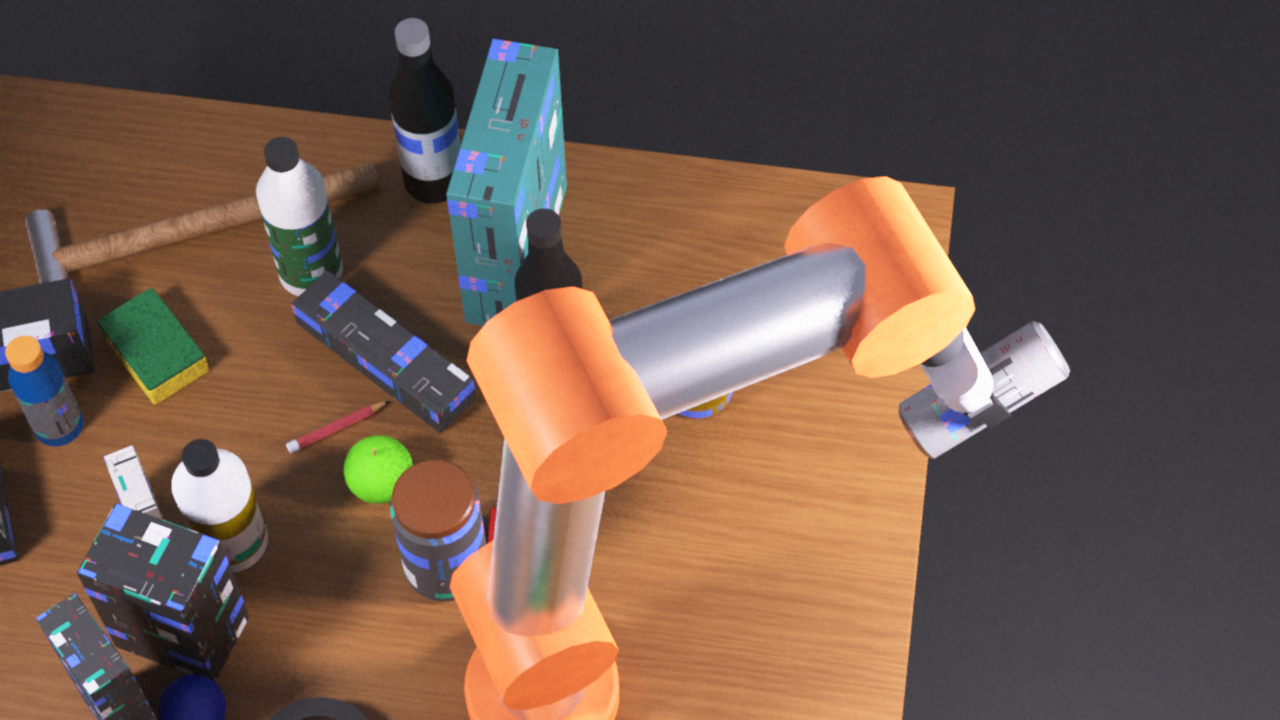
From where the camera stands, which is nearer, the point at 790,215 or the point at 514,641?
the point at 514,641

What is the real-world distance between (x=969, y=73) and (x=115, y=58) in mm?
1170

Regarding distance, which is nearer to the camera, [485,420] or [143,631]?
[143,631]

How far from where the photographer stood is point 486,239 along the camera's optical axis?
2028mm

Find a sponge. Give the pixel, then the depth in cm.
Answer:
[153, 345], 211.9 cm

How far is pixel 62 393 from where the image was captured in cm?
204.6

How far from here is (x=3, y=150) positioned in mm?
2269

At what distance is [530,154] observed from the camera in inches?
79.03

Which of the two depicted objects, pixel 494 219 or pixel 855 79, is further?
pixel 855 79

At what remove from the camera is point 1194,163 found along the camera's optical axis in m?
3.046

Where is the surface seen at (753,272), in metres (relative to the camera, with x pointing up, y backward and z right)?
(0.062, -1.612, 0.080)

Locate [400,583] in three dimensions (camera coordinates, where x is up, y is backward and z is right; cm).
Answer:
(-19.8, -203.1, -21.2)

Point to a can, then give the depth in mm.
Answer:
[1013,385], 1822 mm

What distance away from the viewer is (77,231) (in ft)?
7.286

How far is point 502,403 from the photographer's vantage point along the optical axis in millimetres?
1522

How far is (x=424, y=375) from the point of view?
209.2cm

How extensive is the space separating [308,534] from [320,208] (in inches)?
11.61

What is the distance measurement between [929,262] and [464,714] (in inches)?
24.31

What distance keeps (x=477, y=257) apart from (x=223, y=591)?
0.375m
